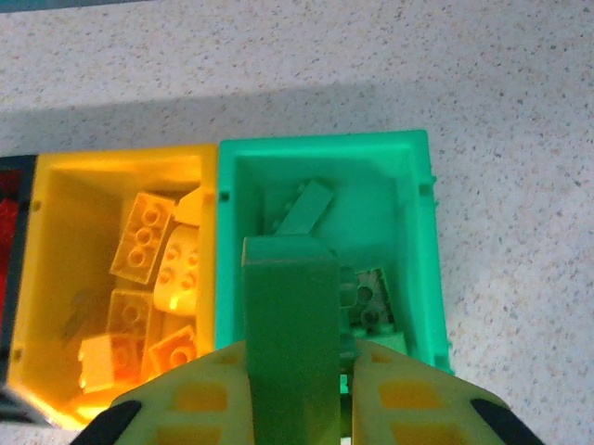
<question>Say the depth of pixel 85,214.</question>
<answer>Approximately 25.7 cm.</answer>
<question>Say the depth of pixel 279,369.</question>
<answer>Approximately 7.2 cm.</answer>
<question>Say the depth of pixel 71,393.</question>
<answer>Approximately 23.7 cm.</answer>
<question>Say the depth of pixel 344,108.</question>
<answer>Approximately 29.3 cm.</answer>
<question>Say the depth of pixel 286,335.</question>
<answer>Approximately 7.1 cm.</answer>
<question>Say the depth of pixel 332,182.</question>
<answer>Approximately 26.1 cm.</answer>
